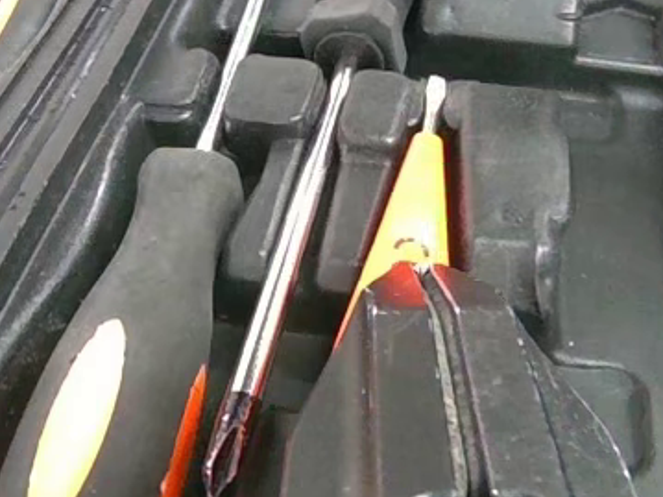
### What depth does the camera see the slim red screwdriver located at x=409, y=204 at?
~4.8 inches

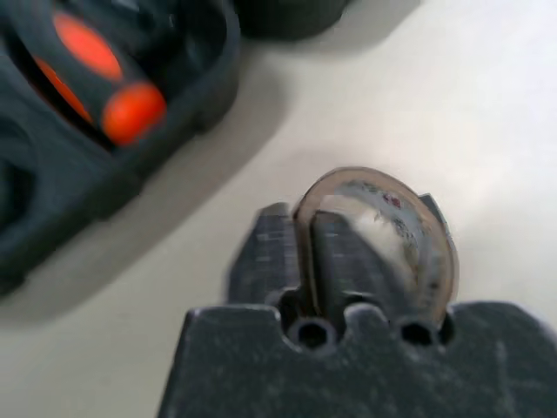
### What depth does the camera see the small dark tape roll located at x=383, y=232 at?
~4.9 inches

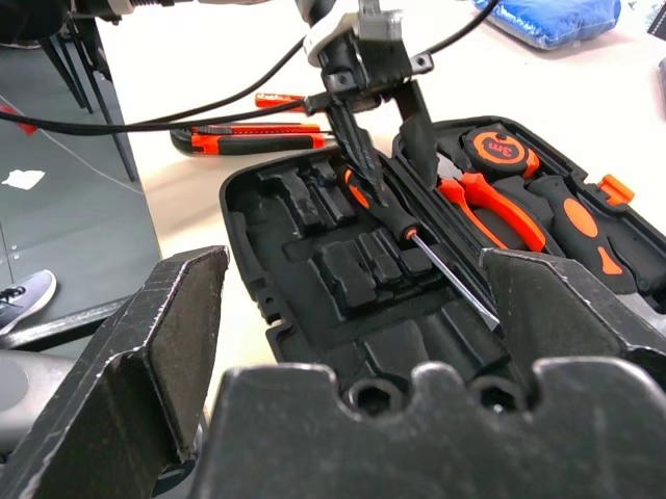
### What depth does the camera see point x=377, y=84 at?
~10.5 inches

